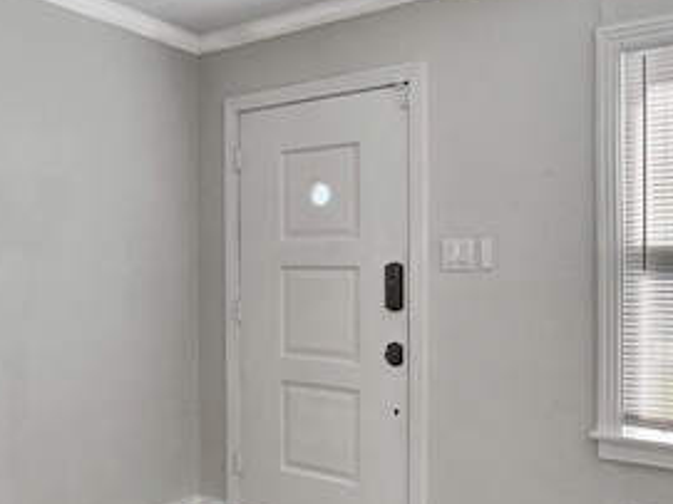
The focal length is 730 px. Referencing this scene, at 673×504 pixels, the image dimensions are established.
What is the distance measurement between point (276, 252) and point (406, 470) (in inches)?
46.8

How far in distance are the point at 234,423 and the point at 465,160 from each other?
1.73 m

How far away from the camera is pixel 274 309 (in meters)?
3.57

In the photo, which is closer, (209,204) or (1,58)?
(1,58)

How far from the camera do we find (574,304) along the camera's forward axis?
2.83 meters

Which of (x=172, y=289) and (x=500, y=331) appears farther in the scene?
(x=172, y=289)

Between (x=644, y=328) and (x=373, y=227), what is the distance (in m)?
1.15

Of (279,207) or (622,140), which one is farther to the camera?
(279,207)

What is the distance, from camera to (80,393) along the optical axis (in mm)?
3118

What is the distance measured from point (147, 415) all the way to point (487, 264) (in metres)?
1.77

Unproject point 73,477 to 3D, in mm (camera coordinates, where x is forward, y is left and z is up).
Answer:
(3059, 1181, -1011)

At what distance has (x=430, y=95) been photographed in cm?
316

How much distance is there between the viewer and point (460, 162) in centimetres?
308

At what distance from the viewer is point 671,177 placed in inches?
108

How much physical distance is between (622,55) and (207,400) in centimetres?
245

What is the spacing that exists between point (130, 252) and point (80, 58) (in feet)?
3.00

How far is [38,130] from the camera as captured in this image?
118 inches

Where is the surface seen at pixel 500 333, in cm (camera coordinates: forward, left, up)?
(297, -63, -33)

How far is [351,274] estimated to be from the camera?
336cm

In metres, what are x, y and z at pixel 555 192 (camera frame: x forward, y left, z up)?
(2.88, -0.80, 0.22)

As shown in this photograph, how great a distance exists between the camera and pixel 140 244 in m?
3.48
